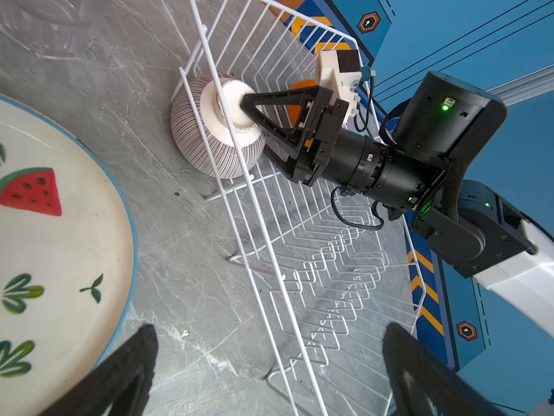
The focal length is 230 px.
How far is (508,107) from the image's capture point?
681 mm

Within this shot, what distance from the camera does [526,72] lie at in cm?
62.6

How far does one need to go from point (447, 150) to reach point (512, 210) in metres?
0.095

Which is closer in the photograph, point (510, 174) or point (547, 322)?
point (547, 322)

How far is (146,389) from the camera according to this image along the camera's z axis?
85mm

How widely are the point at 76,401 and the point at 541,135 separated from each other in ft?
3.170

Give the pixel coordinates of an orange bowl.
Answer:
(302, 86)

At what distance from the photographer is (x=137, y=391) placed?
8.1cm

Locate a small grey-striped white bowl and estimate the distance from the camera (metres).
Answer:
(200, 144), 0.244 metres

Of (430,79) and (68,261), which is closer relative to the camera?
(68,261)

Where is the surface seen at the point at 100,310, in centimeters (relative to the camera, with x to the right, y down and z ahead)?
(-12.9, 7.0, 16.9)

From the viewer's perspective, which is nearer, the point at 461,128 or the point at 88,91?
the point at 461,128

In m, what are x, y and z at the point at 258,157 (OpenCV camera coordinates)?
(-0.022, -0.056, 0.274)

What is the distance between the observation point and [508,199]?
0.650 metres

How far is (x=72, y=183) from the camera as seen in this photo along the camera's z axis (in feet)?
0.559

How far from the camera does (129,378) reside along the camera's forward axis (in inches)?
2.94

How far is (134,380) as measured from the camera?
79mm

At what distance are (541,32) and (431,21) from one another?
25.5cm

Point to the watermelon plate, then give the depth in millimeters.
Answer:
[38, 234], 155 millimeters

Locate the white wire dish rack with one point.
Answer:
(325, 288)

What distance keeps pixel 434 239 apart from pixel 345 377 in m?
0.323
